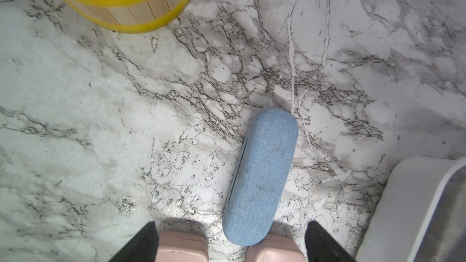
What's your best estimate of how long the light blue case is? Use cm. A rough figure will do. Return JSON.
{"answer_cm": 15}
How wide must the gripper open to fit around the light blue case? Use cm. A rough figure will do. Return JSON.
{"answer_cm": 6}
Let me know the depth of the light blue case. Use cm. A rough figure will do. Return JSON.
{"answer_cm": 20}
